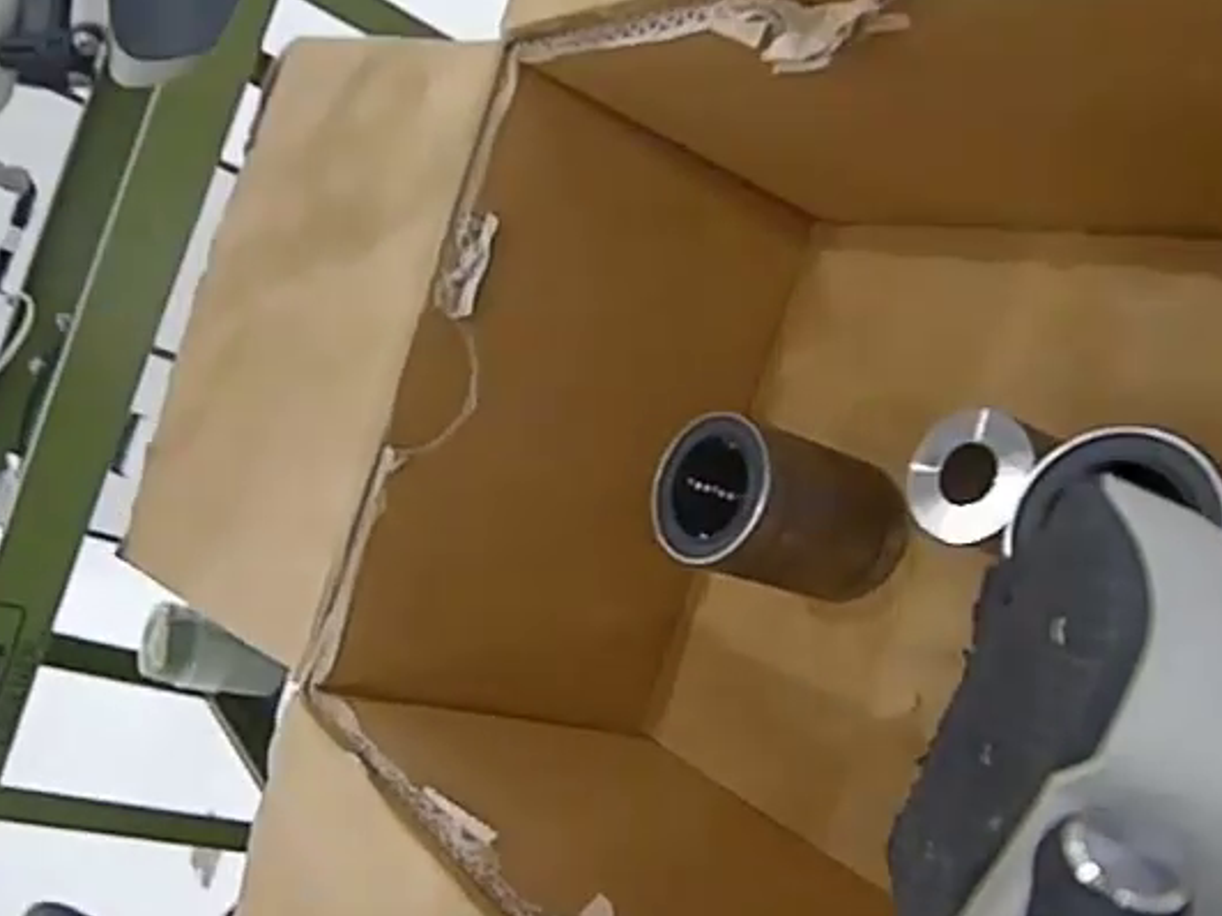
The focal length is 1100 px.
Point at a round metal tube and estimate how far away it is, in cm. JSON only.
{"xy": [760, 505], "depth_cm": 33.1}
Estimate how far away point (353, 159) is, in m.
0.399
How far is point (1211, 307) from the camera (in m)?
0.299
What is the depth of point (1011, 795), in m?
0.082
